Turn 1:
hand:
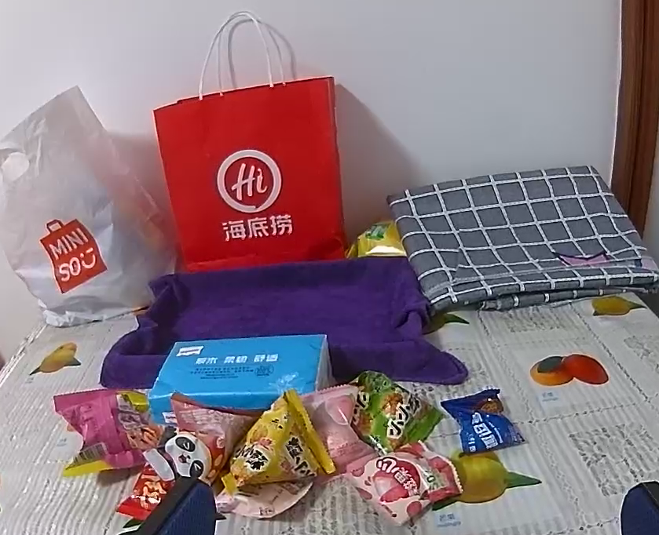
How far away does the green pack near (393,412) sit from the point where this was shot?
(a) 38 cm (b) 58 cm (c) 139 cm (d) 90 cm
a

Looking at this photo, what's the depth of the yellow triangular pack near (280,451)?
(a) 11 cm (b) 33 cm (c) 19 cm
b

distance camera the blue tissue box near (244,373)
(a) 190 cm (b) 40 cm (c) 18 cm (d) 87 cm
b

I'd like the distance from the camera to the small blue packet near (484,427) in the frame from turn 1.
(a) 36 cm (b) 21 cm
a

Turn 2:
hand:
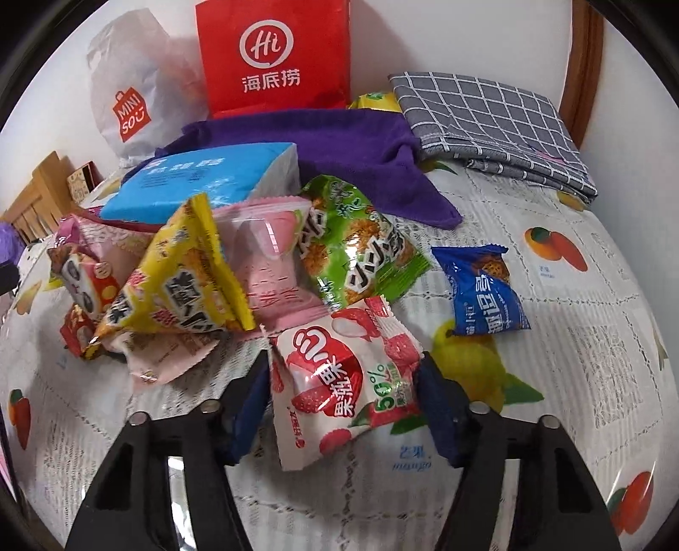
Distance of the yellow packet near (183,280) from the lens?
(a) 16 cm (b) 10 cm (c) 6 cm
b

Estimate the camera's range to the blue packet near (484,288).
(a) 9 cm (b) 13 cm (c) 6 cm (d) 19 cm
b

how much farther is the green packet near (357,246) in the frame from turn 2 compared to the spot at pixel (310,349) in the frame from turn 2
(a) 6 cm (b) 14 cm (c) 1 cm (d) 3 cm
d

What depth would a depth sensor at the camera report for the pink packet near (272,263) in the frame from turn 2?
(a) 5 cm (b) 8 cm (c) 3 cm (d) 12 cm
d

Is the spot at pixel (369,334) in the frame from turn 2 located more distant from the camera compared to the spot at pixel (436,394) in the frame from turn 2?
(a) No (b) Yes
b

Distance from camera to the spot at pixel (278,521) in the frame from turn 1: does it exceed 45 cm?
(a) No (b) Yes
a

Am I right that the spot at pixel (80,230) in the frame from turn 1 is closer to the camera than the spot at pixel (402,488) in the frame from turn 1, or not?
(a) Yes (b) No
b

